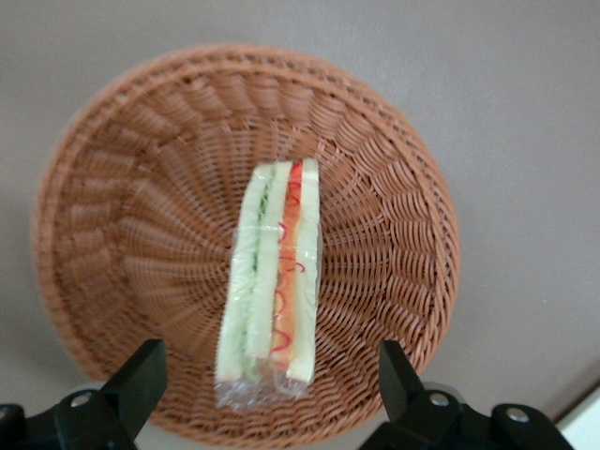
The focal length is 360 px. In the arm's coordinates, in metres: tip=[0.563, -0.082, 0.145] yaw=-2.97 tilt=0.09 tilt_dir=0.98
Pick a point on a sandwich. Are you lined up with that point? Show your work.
Sandwich: pixel (274, 286)
Spot straight below the gripper: (281, 320)
Offset right in the picture ≈ -0.005 m
Offset up in the picture ≈ 0.013 m
Picture right, in the arm's axes = (cos(yaw), sin(yaw)) = (cos(-2.97), sin(-2.97)) = (-0.985, -0.171)
Picture up, in the arm's axes = (-sin(yaw), cos(yaw)) = (0.171, -0.985)
Move = offset right × picture right + offset up × picture up = -0.005 × (-0.985, -0.171) + 0.013 × (0.171, -0.985) = (0.007, -0.012) m
Goal = tip + move = (0.563, -0.082) + (0.007, -0.012) = (0.570, -0.094) m
Distance to move = √(0.007² + (-0.012)²) = 0.014 m
Lined up (within 0.02 m)? 0.014 < 0.02, so yes
